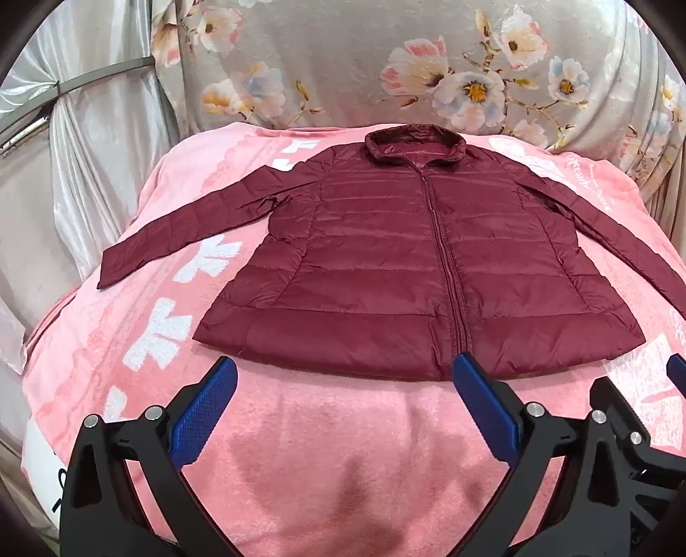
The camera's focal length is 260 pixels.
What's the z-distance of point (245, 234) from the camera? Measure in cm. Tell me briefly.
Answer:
Point (245, 234) is at a depth of 40.7 cm.
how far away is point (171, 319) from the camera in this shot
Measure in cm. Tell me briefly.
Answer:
The picture puts point (171, 319) at a depth of 29.1 cm.
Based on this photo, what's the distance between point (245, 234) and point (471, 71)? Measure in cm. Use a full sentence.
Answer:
The vector from point (245, 234) to point (471, 71) has a length of 67.9 cm.
